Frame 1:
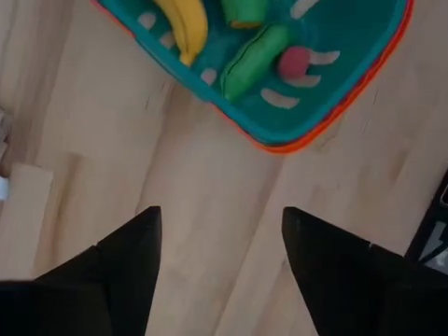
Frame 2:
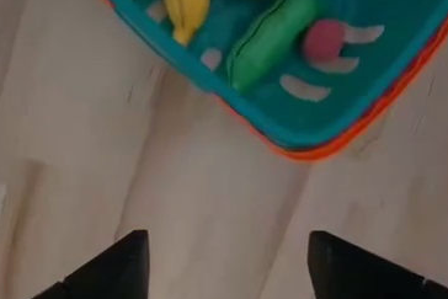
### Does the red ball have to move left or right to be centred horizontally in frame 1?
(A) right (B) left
(B) left

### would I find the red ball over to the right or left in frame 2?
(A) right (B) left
(A) right

